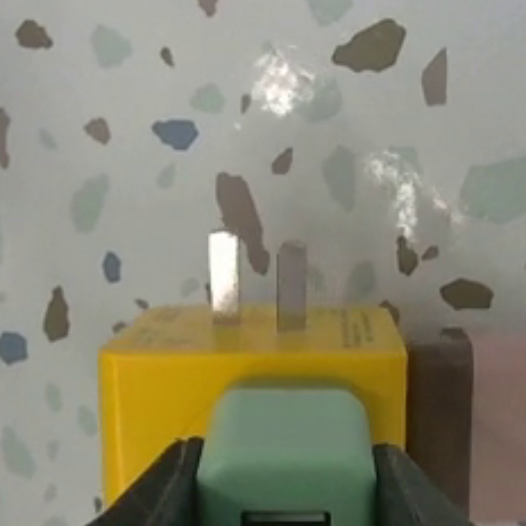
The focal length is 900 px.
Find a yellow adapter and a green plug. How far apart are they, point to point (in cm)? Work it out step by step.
Yellow adapter: pixel (171, 366), depth ≈ 16.7 cm
Green plug: pixel (286, 468), depth ≈ 12.3 cm
Difference across the image ≈ 2.6 cm
Depth difference = 16.7 - 12.3 = 4.4 cm
Distance = √(difference across the image² + depth difference²) = √(2.6² + 4.4²) = 5.1 cm
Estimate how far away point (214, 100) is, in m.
0.253
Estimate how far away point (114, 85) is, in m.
0.268
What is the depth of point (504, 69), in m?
0.213
